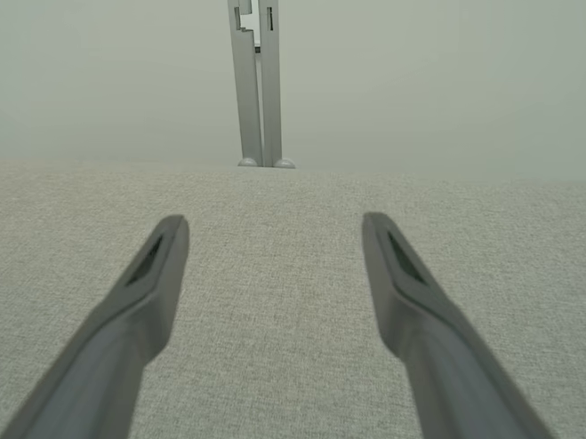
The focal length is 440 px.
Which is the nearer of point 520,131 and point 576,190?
point 576,190

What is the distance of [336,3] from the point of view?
66.5cm

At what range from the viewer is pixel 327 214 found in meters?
0.39

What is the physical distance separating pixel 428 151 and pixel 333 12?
0.28 meters

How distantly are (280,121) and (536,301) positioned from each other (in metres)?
0.56

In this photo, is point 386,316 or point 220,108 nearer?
point 386,316

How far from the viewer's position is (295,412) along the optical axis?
22.7 centimetres

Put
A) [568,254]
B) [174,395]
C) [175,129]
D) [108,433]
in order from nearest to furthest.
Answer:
[108,433] → [174,395] → [568,254] → [175,129]

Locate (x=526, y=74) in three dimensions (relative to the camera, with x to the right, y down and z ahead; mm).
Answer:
(358, -224, 685)

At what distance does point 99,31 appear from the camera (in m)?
0.73

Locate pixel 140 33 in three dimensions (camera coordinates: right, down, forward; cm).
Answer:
(-26.6, -32.4, 72.5)

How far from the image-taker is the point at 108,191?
16.94 inches

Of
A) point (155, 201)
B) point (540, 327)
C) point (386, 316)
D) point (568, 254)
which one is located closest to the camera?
point (386, 316)

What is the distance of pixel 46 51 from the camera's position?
2.497 feet

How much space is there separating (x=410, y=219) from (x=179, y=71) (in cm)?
54.8

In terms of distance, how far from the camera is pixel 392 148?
30.61 inches

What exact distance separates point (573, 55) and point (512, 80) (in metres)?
0.09

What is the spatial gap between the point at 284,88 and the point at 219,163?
0.650 feet

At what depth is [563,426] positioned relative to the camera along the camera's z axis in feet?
0.73

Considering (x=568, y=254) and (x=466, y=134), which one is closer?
(x=568, y=254)

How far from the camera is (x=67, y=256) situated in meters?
0.33

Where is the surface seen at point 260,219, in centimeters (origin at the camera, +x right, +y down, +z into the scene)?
(-2.9, 0.0, 37.7)

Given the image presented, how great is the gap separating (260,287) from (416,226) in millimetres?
146
